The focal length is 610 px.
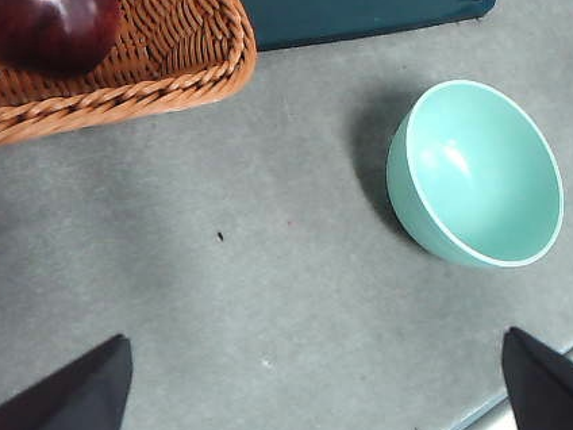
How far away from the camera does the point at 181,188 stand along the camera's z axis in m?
0.338

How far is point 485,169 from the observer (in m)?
0.423

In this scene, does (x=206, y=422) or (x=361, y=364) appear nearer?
(x=206, y=422)

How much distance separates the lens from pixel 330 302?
13.95 inches

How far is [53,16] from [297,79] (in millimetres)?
167

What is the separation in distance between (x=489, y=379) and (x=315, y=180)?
167 mm

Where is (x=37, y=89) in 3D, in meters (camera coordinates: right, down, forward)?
(-0.123, -0.062, 0.312)

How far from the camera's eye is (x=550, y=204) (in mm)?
389

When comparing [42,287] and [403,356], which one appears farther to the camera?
[403,356]

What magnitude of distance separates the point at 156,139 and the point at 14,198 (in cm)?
7.8

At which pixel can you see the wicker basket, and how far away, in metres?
(181,52), 0.330 metres

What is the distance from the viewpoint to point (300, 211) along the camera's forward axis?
36.5 centimetres

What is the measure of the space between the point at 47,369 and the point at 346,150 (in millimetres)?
214

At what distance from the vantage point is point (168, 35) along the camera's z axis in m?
0.337

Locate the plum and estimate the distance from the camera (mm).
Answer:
(47, 7), 266 mm

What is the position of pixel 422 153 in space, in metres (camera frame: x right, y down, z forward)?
(0.094, -0.043, 0.421)

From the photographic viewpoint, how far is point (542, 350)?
10.7 cm

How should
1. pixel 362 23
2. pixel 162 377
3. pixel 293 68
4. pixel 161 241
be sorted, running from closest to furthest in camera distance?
1. pixel 162 377
2. pixel 161 241
3. pixel 293 68
4. pixel 362 23

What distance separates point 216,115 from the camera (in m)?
0.362
